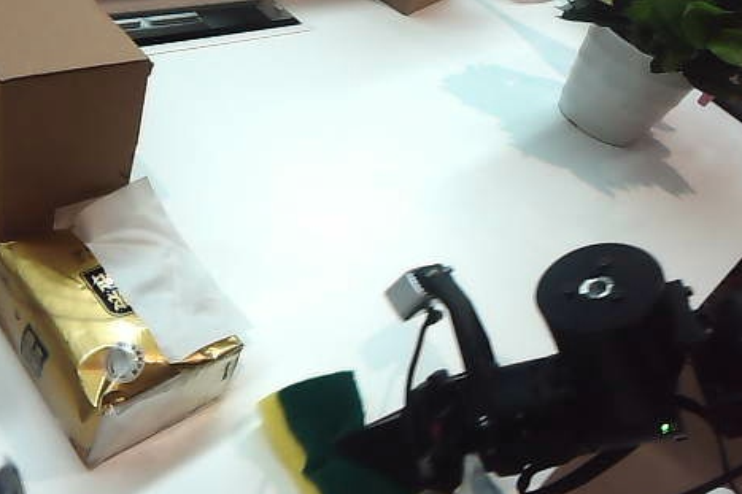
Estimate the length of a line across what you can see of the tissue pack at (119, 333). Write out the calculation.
Physical span ≈ 13.9 cm
Endpoints: (57, 232), (174, 421)
Span in pixels = √((174 - 57)² + (421 - 232)²) = 222 px
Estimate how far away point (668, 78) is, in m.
0.875
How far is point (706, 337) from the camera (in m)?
0.359
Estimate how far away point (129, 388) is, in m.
0.396
